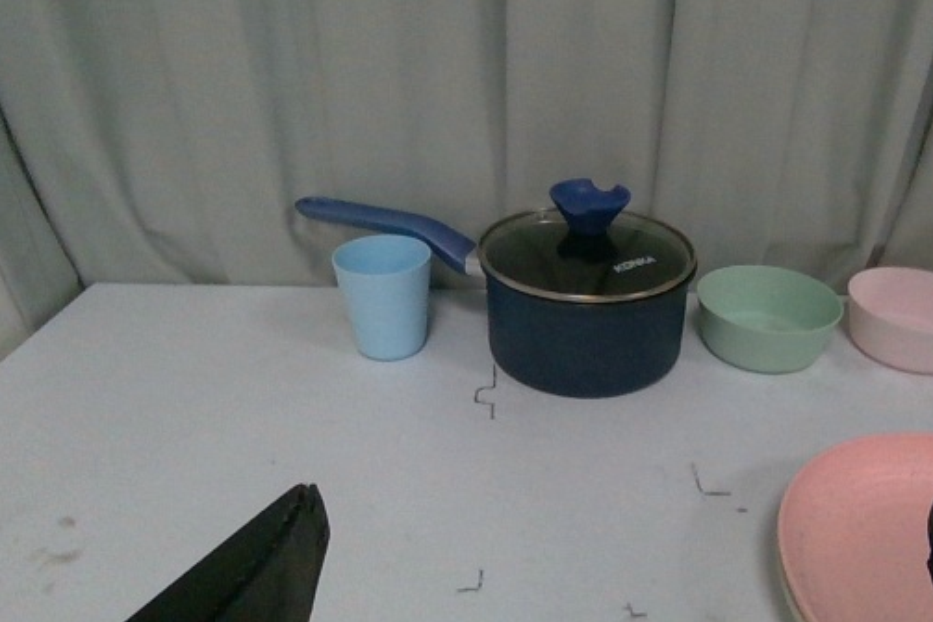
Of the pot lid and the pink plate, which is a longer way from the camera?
The pot lid
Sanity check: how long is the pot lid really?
6 inches
